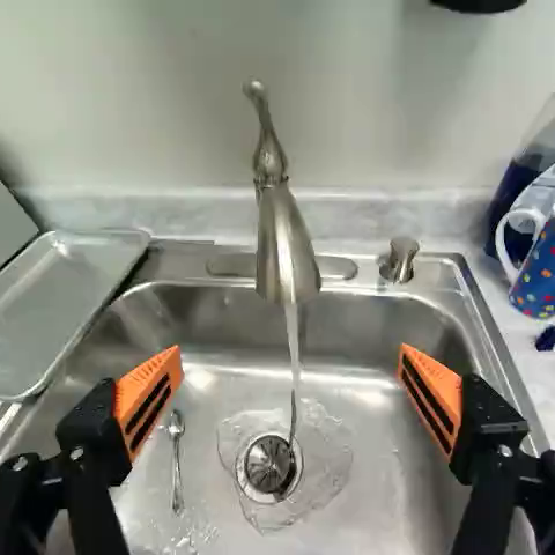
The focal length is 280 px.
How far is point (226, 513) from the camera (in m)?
0.43
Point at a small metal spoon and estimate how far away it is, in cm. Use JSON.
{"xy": [176, 427], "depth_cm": 51.0}
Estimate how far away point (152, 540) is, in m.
0.41
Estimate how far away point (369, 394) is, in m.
0.54
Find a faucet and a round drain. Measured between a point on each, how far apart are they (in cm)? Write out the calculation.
Faucet: pixel (289, 278), depth ≈ 21.1 cm
Round drain: pixel (271, 467), depth ≈ 47.6 cm
Offset across the image ≈ 31.6 cm
Depth offset = 47.6 − 21.1 = 26.5 cm
Distance = √(offset across the image² + depth offset²) = √(31.6² + 26.5²) = 41.2 cm
